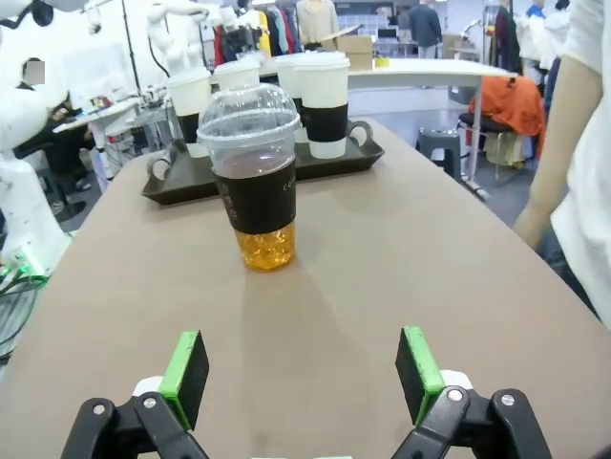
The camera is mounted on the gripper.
How much distance separates the camera from the spot at pixel (249, 297), in inches? Return JSON. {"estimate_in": 12.6}
How much distance separates the camera from the spot at pixel (418, 260), in inches? Return JSON. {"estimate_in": 13.4}
How much distance separates the camera from the spot at pixel (384, 413), in inches? Return JSON. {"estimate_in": 8.2}
